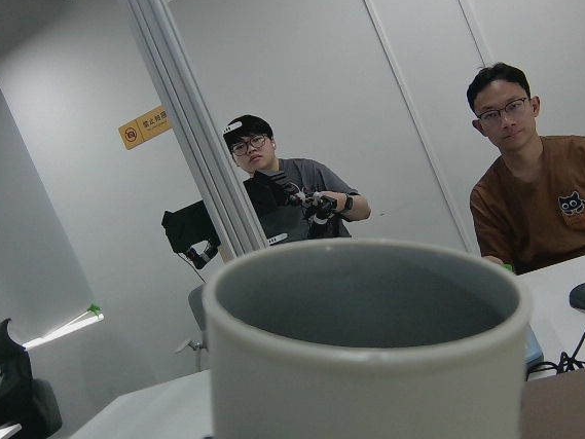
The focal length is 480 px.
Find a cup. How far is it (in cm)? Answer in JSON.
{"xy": [344, 338], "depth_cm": 15.9}
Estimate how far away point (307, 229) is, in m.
1.860
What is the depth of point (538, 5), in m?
2.289
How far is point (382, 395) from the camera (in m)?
0.088
